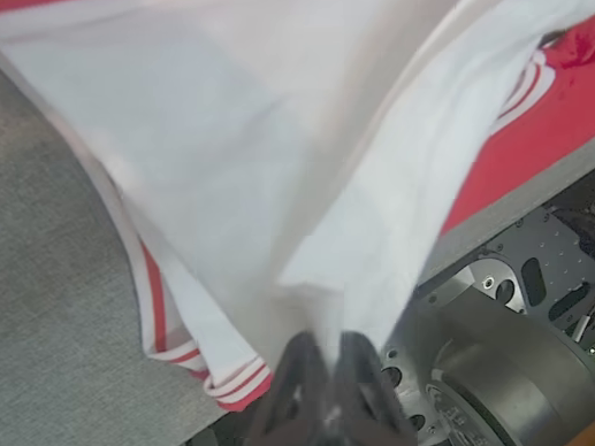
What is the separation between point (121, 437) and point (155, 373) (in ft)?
0.093

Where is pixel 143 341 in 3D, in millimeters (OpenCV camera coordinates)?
(-49, 38, 182)

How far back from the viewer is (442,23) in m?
0.139

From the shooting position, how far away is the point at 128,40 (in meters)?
0.135

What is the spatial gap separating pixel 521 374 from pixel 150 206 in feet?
1.141

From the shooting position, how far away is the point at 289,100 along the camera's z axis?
14.5 centimetres

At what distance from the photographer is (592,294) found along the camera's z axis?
0.564 meters

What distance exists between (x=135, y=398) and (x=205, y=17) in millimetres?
124

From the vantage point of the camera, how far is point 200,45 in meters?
0.139

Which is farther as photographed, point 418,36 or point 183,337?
point 183,337

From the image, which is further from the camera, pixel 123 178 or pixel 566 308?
pixel 566 308

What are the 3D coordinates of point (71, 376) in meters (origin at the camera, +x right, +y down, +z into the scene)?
(-0.070, 0.048, 0.176)

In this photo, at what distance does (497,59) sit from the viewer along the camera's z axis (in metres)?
0.144

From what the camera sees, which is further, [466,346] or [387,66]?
[466,346]

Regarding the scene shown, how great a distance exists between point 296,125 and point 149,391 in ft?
0.353

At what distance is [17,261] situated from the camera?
0.156 m

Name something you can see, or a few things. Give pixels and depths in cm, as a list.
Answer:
- white fabric [252, 99]: 14.4 cm

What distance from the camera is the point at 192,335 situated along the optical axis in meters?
0.184
